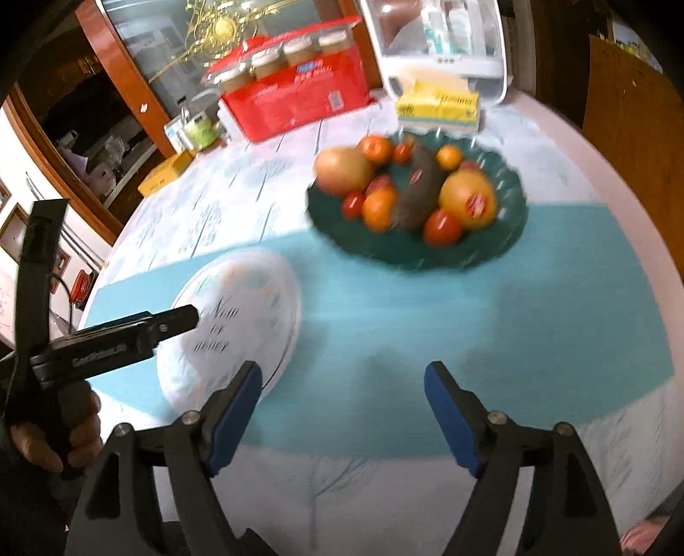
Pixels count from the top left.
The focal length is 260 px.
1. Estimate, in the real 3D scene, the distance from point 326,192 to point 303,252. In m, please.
About 0.071 meters.
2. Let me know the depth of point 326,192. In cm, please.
26.8 centimeters, roughly.
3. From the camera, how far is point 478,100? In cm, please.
Close to 29.8 centimeters.
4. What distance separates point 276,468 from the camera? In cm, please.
It's 16.9 centimeters away.
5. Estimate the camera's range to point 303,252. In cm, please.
Maybe 27.3 centimeters.
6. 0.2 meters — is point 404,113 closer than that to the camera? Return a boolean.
False
